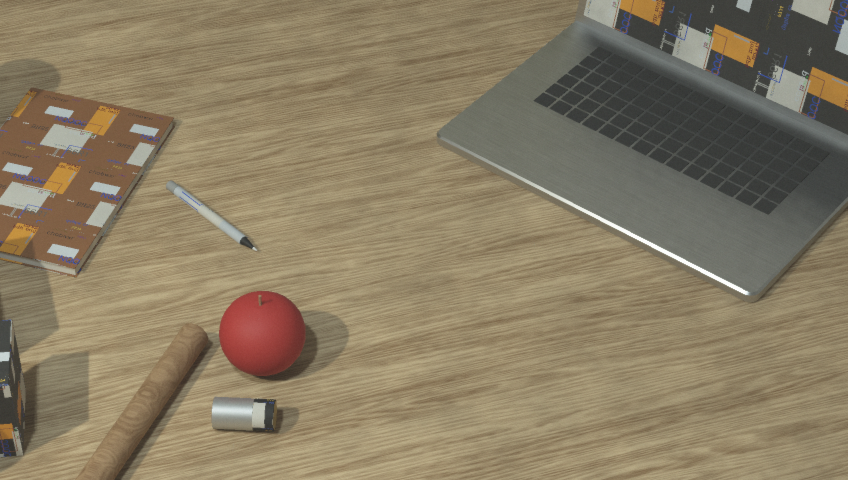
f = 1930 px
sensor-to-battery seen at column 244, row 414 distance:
5 ft.
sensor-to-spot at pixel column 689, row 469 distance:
5 ft.
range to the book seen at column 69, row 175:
6 ft.
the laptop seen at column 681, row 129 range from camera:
6 ft.
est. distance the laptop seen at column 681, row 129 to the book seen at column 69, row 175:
2 ft.
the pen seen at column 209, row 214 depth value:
6 ft.
